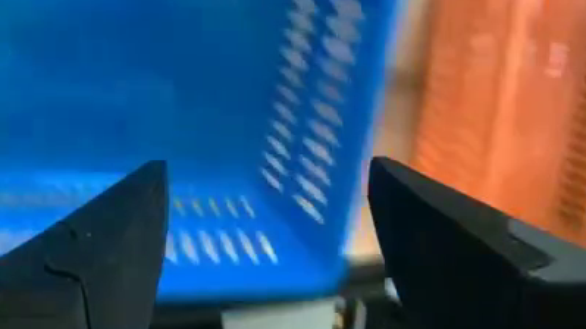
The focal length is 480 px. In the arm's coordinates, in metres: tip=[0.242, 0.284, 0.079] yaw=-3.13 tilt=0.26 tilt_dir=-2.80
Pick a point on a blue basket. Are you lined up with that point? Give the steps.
Blue basket: at (96, 81)
Spot straight below the gripper: (204, 84)
Gap right in the image ≈ -0.043 m
Gap up in the image ≈ 0.004 m
Image right, in the arm's axes = (cos(yaw), sin(yaw)) = (cos(-3.13), sin(-3.13)) = (-1.000, -0.012)
Image up, in the arm's axes = (-sin(yaw), cos(yaw)) = (0.012, -1.000)
Move = gap right × image right + gap up × image up = -0.043 × (-1.000, -0.012) + 0.004 × (0.012, -1.000) = (0.043, -0.003) m
Target = tip + move = (0.242, 0.284) + (0.043, -0.003) = (0.285, 0.281) m
Length of the move = √(0.043² + (-0.003)²) = 0.043 m
Lined up (within 0.02 m)? 0.043 ≥ 0.02, so no
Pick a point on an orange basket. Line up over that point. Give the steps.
Orange basket: at (536, 110)
Spot straight below the gripper: (204, 84)
Gap right in the image ≈ 0.169 m
Gap up in the image ≈ -0.023 m
Image right, in the arm's axes = (cos(yaw), sin(yaw)) = (cos(-3.13), sin(-3.13)) = (-1.000, -0.012)
Image up, in the arm's axes = (-sin(yaw), cos(yaw)) = (0.012, -1.000)
Move = gap right × image right + gap up × image up = 0.169 × (-1.000, -0.012) + (-0.023) × (0.012, -1.000) = (-0.169, 0.021) m
Target = tip + move = (0.242, 0.284) + (-0.169, 0.021) = (0.073, 0.305) m
Length of the move = √((-0.169)² + 0.021²) = 0.170 m
Already lined up (within 0.02 m)? 0.170 ≥ 0.02, so no
